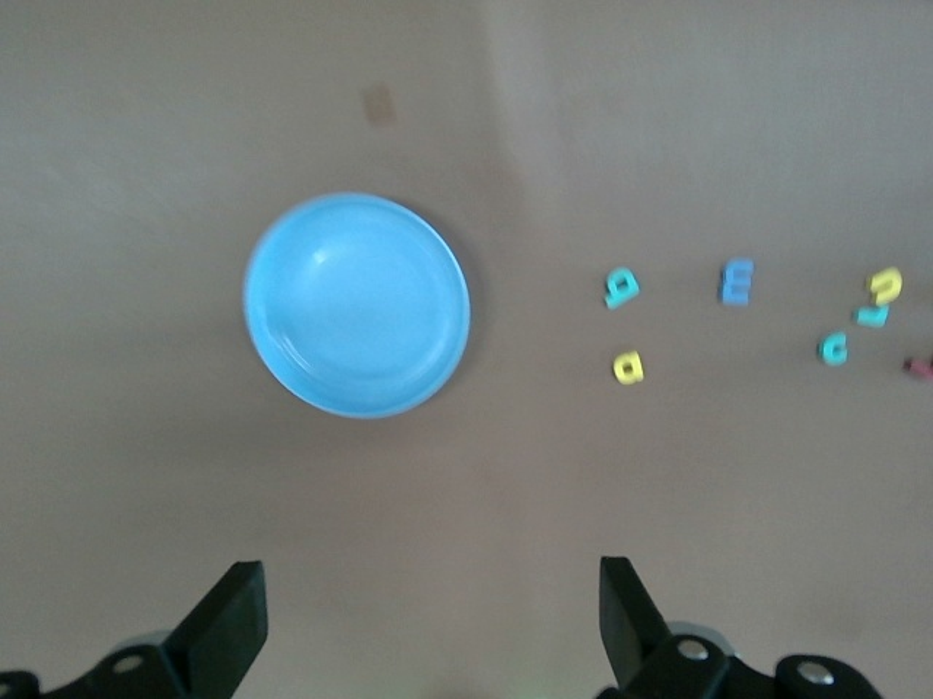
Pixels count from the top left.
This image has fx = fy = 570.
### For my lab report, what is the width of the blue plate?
Just about 197 mm.

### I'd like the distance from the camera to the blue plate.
Around 516 mm.

